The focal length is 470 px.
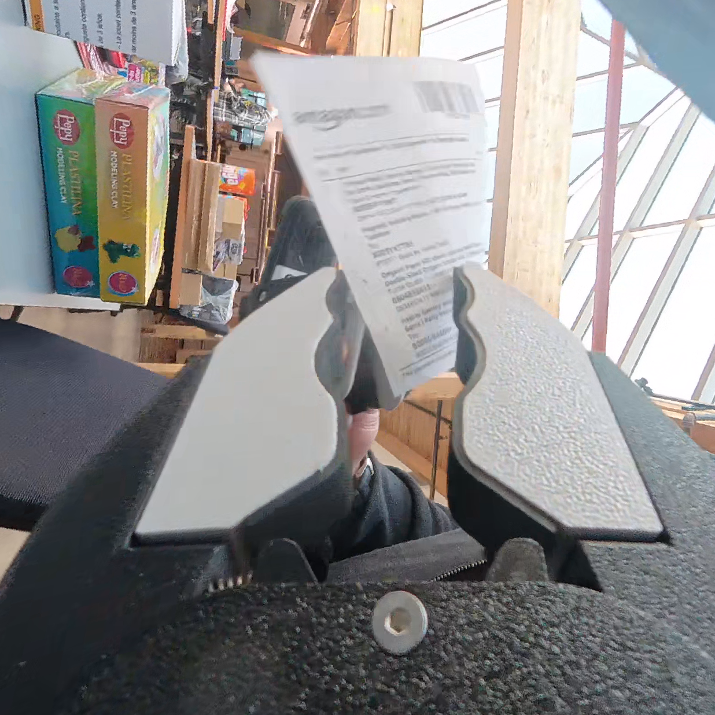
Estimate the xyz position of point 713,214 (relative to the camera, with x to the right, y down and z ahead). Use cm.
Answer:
(329.6, -134.0, 384.5)

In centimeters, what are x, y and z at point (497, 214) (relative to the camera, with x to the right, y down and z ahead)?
(111.1, -114.9, 342.5)

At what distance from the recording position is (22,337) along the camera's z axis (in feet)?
1.97

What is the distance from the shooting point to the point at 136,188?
0.48m

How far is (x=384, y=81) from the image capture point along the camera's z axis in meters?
0.11

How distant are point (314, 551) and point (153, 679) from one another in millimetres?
330

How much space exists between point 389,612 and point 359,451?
25.1 cm

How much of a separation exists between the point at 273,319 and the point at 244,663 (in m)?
0.07

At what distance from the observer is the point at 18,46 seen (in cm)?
38.7

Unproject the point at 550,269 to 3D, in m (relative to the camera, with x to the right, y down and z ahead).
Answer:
(1.536, -0.722, 3.467)

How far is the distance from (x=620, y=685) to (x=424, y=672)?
0.02m

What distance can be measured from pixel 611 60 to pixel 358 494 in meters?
4.70

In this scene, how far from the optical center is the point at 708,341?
345.1 centimetres

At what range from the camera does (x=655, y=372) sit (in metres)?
3.74

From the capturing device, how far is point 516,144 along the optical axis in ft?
10.70

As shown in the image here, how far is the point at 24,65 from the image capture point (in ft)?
1.32

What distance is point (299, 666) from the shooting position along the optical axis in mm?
51
